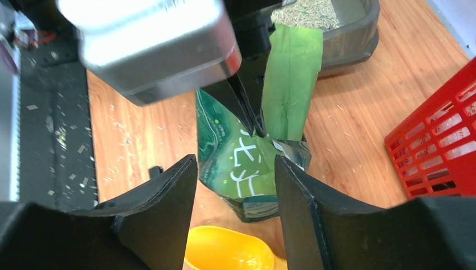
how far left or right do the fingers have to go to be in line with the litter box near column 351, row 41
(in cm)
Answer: Right by 17.6 centimeters
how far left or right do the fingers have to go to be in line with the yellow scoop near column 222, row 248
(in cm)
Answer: Left by 1.1 centimeters
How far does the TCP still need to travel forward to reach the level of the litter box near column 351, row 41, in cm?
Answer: 25.1 centimeters
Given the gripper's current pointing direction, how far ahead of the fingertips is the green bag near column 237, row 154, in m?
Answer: 0.052 meters
